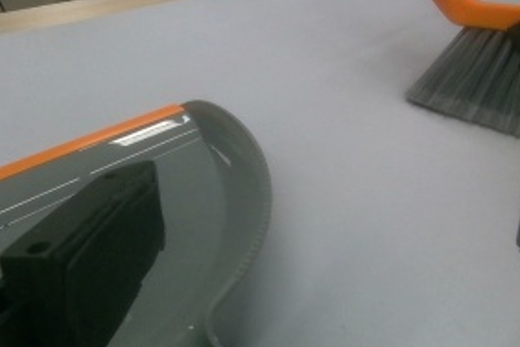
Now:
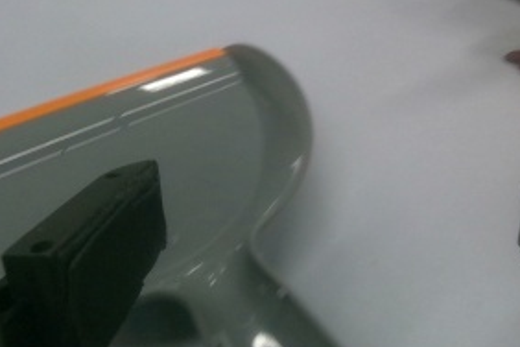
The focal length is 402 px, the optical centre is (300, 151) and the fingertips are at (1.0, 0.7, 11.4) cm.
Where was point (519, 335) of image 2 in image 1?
out of view
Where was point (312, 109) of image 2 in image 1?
[269, 166]
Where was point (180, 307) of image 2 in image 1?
out of view
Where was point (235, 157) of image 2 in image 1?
[195, 219]
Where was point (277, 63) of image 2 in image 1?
[235, 119]
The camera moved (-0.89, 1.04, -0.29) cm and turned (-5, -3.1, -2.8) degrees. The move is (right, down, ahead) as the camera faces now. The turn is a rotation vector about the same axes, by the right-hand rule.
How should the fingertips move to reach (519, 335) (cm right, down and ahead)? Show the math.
In image 1: out of view, so can't triangulate
Depth by eye ≈ 15.1 cm
Right of the camera = (x - centre x) × depth / focal length = (519 - 300) × 15.1 / 402 = 8.2 cm
Down from the camera = (y - centre y) × depth / focal length = (335 - 151) × 15.1 / 402 = 6.9 cm
From the fingertips = (right, down, depth) - fingertips = (8.2, 6.9, 15.1) - (1.0, 0.7, 11.4) = (7.2, 6.2, 3.7) cm
Is that point where the fingertips would close? no
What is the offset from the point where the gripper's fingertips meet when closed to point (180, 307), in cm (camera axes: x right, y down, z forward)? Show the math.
In image 1: out of view, so can't triangulate
Depth by eye ≈ 14.6 cm
Right of the camera = (x - centre x) × depth / focal length = (180 - 300) × 14.6 / 402 = -4.4 cm
Down from the camera = (y - centre y) × depth / focal length = (307 - 151) × 14.6 / 402 = 5.7 cm
From the fingertips = (right, down, depth) - fingertips = (-4.4, 5.7, 14.6) - (1.0, 0.7, 11.4) = (-5.4, 5.0, 3.2) cm
Is that point where the fingertips would close? no
